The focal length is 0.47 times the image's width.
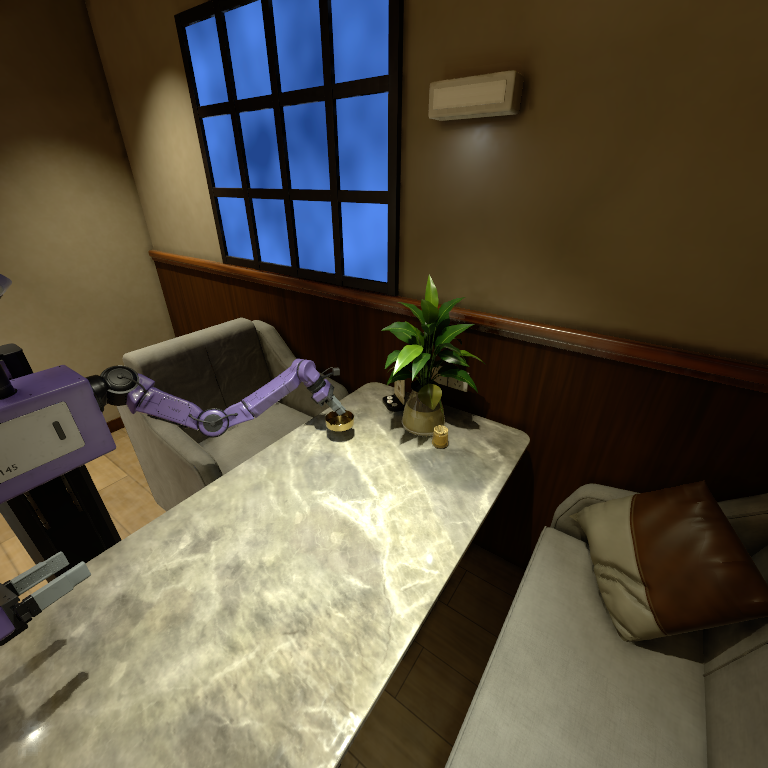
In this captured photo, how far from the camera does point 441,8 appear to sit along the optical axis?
1100 mm

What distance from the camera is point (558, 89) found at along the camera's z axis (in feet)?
3.343

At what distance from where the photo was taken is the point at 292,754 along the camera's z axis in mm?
629

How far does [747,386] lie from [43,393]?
1.838m

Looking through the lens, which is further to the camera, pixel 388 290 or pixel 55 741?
pixel 388 290

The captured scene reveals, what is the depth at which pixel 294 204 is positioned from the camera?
5.581 ft

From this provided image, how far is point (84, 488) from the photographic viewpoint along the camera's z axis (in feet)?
4.169

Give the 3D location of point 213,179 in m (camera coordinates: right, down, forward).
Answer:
(-0.877, -1.052, 1.943)

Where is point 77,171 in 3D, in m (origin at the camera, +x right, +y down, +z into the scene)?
(-1.753, -1.215, 2.160)

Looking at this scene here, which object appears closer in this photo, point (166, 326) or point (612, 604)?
point (612, 604)

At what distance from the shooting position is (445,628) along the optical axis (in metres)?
1.521

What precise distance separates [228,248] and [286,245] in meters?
0.483

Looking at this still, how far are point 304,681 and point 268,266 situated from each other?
1.749 m

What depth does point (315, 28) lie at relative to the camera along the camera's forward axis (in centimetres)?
133.0

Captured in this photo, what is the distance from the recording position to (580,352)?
122.3cm

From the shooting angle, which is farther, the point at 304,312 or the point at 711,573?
the point at 304,312

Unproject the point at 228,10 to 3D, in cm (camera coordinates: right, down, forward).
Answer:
(-61.7, -148.1, 149.8)

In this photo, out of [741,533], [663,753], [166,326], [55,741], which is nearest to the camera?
[55,741]

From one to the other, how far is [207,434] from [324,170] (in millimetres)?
1131

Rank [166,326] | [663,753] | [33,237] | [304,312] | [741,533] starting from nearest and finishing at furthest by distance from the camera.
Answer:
[663,753] → [741,533] → [304,312] → [33,237] → [166,326]

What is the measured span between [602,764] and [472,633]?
711mm

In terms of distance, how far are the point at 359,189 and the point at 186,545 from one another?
1350 millimetres

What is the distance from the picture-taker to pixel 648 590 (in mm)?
1003
